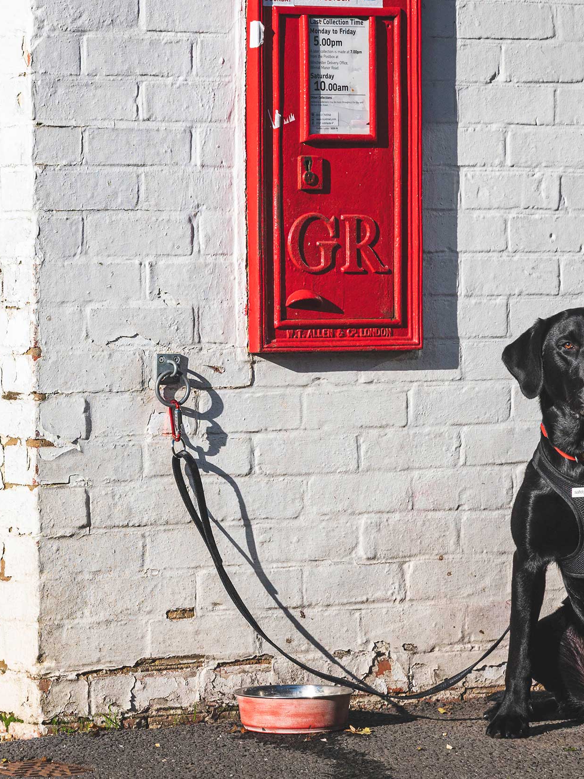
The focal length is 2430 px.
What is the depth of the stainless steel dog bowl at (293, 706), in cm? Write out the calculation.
Edges: (238, 709), (348, 709)
Actual size ≈ 36.7 cm
Size in the image = 348 - 238 = 110 px
Distance from the camera = focal length · actual size / size in the image = 2430 · 36.7 / 110 = 810.7 cm
